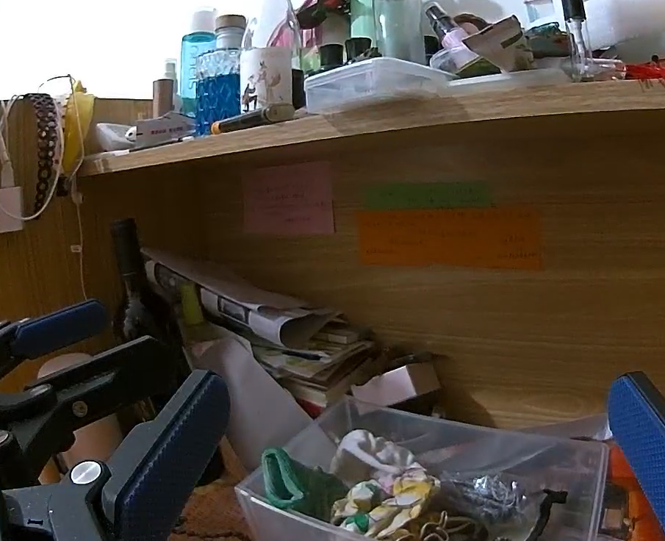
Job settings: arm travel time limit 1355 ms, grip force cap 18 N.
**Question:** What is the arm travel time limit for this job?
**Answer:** 1355 ms

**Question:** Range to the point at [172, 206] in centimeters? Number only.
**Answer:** 61.4

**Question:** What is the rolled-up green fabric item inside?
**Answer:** A clear plastic bin

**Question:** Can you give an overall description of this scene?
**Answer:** A cluttered wooden desk nook has a shelf crowded with bottles and containers above it. Below the shelf are coloured paper notes on the back panel, a dark bottle, a leaning pile of papers and a clear plastic bin of fabric items and other small things. Black and blue gripper fingers reach in from the sides.

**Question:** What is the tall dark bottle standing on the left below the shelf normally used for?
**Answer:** Holding wine

